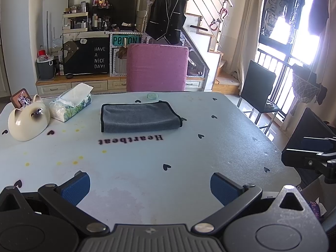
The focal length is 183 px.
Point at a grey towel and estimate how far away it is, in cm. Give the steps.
Position in the image: (138, 117)
Edges: (100, 119), (178, 114)
Span in the image = √((178 - 100)² + (119 - 114)²) = 78 px
Physical span ≈ 29.9 cm
Distance from the camera = focal length × physical span / span in the image = 183 × 29.9 / 78 = 70.1 cm
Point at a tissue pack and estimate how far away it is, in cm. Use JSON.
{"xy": [71, 106], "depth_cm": 63.8}
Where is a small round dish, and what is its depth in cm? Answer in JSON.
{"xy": [152, 96], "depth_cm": 86.0}
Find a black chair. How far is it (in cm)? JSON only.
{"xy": [258, 90], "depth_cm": 166.7}
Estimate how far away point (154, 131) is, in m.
0.66
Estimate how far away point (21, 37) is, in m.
1.58
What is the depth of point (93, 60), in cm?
213.1
